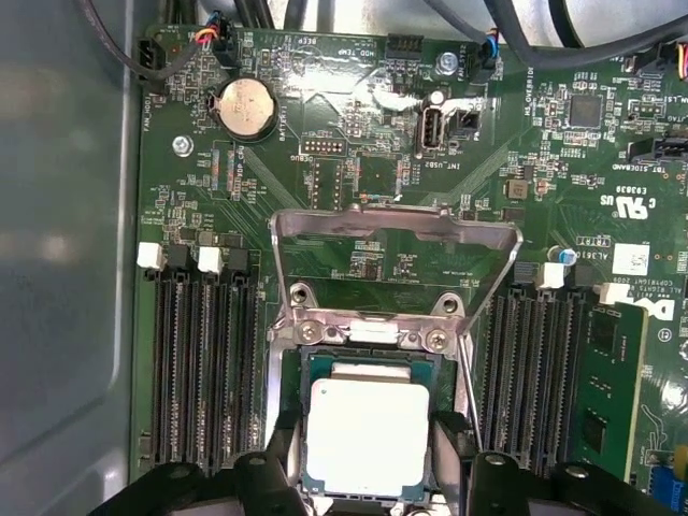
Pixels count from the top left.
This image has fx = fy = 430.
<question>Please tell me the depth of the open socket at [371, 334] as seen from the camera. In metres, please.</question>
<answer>about 0.157 m</answer>
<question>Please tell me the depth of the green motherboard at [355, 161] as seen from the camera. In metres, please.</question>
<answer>about 0.158 m</answer>
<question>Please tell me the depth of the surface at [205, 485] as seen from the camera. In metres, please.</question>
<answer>about 0.094 m</answer>
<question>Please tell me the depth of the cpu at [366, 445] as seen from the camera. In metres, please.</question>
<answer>about 0.156 m</answer>
